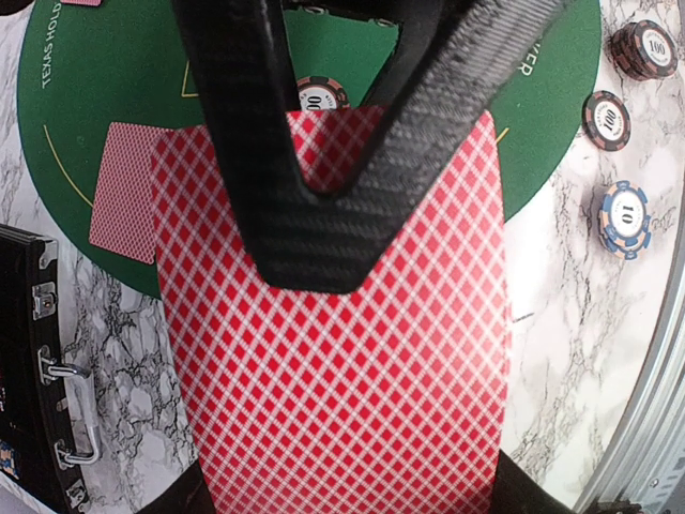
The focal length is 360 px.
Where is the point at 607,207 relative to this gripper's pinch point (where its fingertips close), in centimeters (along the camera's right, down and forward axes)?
(14.9, -8.6, 7.8)

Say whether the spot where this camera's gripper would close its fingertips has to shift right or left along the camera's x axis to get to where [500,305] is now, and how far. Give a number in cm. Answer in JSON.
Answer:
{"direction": "right", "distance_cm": 2.6}

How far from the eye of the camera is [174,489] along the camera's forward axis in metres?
0.061

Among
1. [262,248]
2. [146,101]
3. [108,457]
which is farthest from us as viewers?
[108,457]

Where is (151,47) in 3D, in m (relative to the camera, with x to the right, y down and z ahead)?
(-0.137, -0.150, 0.193)

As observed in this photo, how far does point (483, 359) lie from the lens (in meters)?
0.061

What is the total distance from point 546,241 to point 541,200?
0.080ft

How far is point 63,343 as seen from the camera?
0.767ft

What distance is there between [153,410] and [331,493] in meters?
0.234

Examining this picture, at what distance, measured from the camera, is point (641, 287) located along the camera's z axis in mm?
190

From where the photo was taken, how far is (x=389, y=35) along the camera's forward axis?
7.16 inches

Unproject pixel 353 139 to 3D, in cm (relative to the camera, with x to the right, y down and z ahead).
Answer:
(0.1, -1.9, 5.3)

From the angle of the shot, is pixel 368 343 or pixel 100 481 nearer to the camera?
pixel 368 343

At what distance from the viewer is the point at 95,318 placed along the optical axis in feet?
0.743

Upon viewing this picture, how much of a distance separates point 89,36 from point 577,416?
1.533ft

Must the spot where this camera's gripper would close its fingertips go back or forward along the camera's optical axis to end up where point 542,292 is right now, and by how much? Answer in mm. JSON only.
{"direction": "forward", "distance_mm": 105}

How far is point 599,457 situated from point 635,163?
0.222 metres

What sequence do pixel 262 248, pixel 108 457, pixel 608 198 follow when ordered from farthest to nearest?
pixel 108 457 > pixel 608 198 > pixel 262 248

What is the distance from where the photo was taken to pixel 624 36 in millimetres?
154

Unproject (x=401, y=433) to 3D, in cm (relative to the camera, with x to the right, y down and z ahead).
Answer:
(1.0, 3.2, 6.3)

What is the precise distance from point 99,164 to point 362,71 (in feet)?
0.624

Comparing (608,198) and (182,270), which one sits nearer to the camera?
(182,270)

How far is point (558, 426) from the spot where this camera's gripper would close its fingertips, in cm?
19.7

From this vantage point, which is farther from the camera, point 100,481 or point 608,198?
point 100,481

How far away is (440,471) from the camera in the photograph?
0.211 ft

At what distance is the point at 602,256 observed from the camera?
19.1cm

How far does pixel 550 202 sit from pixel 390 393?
180 mm
